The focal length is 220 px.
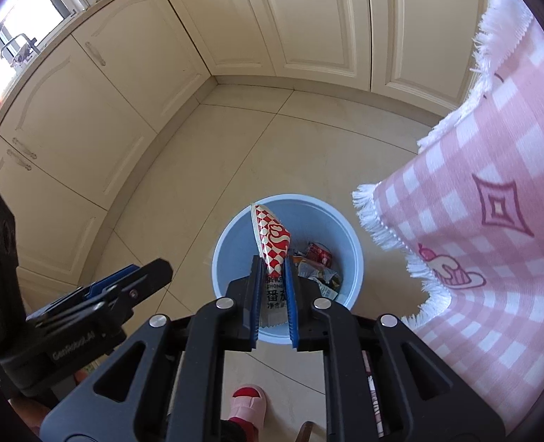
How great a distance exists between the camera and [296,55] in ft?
2.077

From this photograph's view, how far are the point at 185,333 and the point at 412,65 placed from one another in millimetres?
771

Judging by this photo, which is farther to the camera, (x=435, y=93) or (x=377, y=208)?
(x=435, y=93)

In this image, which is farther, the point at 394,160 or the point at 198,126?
the point at 198,126

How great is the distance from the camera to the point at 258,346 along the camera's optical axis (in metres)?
0.525

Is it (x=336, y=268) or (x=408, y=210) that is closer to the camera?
(x=408, y=210)

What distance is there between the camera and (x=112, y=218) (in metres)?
0.817

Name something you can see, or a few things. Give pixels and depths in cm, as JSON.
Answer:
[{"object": "round light-blue plastic bin", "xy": [344, 237], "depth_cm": 34.3}, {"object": "red-and-white checked snack packet", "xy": [273, 240], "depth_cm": 12.6}]

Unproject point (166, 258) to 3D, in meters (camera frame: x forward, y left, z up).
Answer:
(0.701, 0.374, -0.139)

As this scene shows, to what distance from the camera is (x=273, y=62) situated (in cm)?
71.0

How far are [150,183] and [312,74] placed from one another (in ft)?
2.733

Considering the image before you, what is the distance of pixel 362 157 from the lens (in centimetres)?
64.4

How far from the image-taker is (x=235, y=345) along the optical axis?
0.223 ft

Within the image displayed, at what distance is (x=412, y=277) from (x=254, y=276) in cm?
55.9

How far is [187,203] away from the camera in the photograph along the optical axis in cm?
75.8

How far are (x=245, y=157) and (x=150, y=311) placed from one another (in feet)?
2.171

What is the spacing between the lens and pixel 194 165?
0.823m

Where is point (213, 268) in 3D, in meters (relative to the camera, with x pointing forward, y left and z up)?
(0.353, 0.098, -0.080)
